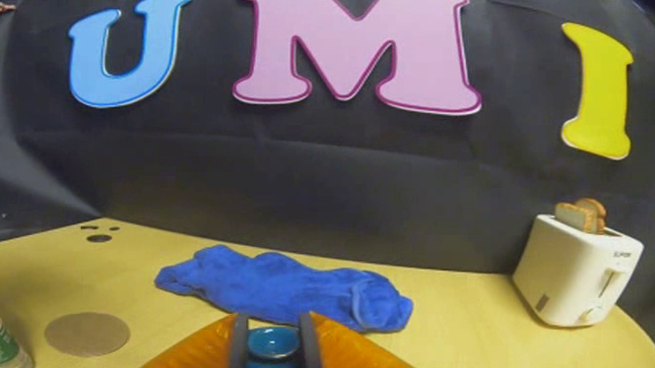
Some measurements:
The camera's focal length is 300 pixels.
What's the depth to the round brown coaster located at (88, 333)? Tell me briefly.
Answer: About 19.3 centimeters from the camera.
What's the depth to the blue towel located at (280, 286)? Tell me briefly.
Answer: About 36.2 centimeters from the camera.
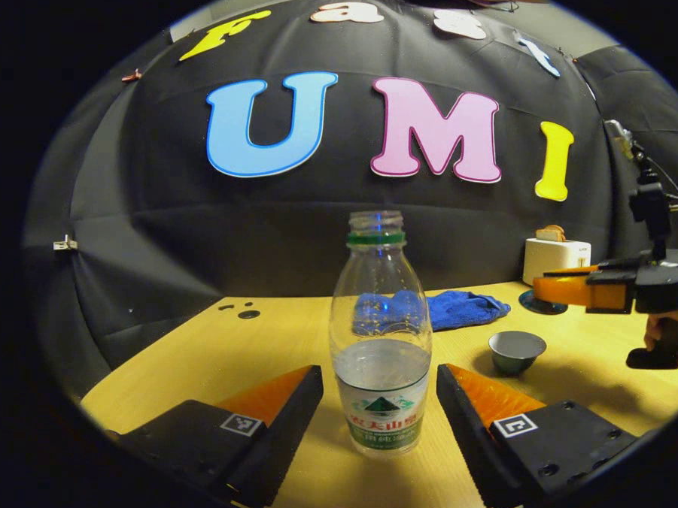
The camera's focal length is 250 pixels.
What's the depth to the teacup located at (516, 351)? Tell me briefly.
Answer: About 22.2 centimeters from the camera.
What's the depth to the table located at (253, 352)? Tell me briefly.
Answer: About 34.4 centimeters from the camera.
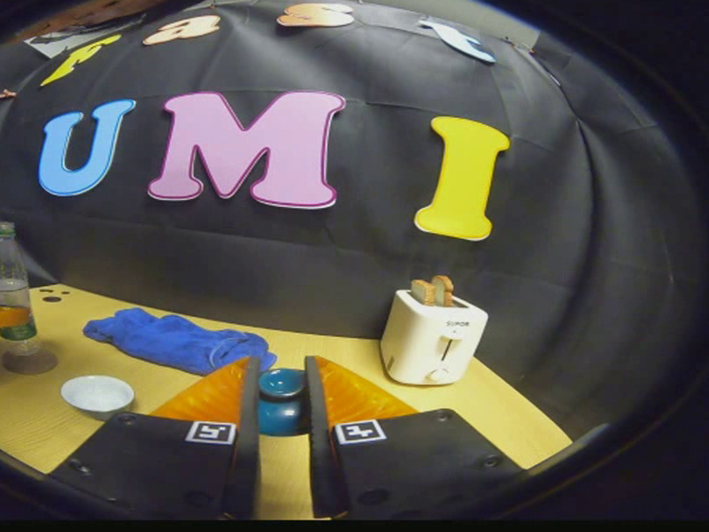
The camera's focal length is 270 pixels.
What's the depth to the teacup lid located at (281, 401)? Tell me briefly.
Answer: About 10.4 centimeters from the camera.
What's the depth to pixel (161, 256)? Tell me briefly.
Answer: About 44.3 centimeters from the camera.
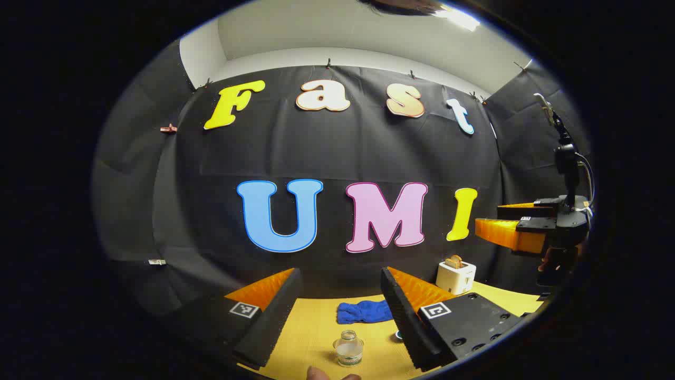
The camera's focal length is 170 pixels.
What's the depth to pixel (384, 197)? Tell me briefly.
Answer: About 63.8 centimeters from the camera.
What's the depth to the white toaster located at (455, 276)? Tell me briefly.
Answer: About 55.5 centimeters from the camera.
